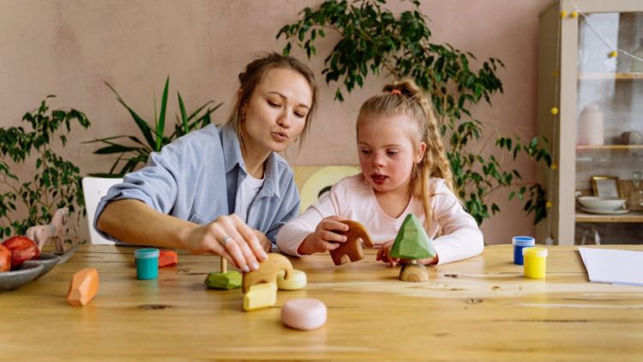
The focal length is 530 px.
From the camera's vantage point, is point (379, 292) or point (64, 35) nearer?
point (379, 292)

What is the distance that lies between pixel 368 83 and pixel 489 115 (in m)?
0.81

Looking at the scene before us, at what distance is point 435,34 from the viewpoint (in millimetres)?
3402

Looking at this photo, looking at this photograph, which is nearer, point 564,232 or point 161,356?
point 161,356

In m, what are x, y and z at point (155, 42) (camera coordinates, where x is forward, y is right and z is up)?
(3.50, -1.10, 0.92)

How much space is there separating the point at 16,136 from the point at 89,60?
2.37 feet

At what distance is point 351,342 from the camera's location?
82cm

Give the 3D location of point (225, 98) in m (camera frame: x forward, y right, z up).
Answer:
(3.49, -0.64, 0.55)

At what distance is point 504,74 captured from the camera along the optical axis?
3381mm

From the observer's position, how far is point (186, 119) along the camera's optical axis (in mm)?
3168

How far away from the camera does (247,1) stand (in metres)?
3.43

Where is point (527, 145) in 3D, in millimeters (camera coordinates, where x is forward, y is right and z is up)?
(3322, 1301, 224)

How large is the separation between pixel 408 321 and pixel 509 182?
90.6 inches

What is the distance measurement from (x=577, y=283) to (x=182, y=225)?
0.89 meters

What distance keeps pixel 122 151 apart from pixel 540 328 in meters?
2.83

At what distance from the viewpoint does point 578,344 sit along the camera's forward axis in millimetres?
825

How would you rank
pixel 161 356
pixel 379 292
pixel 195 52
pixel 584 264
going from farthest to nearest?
pixel 195 52, pixel 584 264, pixel 379 292, pixel 161 356

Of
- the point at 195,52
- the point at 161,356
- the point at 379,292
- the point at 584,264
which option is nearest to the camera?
the point at 161,356

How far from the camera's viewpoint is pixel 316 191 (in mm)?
3418

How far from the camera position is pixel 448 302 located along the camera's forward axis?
1035 mm

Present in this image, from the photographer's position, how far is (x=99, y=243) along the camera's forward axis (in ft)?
6.93

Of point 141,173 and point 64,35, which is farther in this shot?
point 64,35

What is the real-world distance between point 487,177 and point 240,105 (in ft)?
6.72
